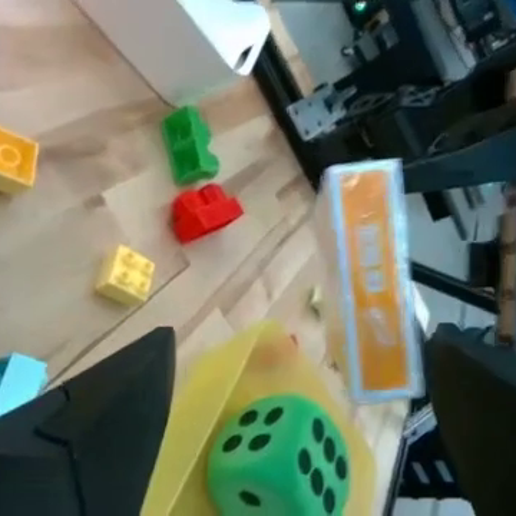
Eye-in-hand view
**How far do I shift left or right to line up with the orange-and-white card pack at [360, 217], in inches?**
right 0.7 inches

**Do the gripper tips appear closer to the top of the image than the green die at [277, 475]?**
yes

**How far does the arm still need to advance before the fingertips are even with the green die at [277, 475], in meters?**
0.140 meters

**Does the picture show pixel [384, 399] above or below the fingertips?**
below

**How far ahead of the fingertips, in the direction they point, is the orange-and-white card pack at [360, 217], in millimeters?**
28 millimeters

